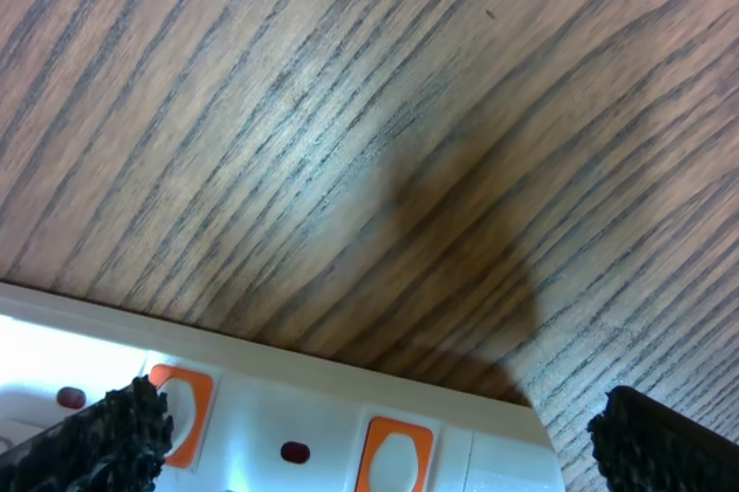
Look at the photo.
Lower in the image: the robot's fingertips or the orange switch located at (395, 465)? The orange switch located at (395, 465) is lower in the image.
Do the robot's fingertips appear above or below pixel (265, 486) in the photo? The robot's fingertips appear above pixel (265, 486) in the photo.
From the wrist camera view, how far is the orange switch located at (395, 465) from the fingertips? My estimate: 0.017 m.
